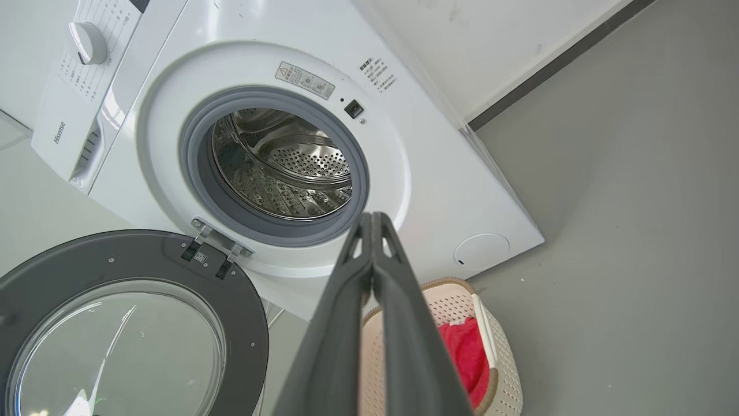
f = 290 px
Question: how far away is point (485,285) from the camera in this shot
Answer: 0.654 meters

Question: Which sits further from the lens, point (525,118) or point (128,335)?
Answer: point (525,118)

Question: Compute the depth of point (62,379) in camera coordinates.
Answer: 0.409 meters

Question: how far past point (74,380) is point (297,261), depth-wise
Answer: 0.243 meters

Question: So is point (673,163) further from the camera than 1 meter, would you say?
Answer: no

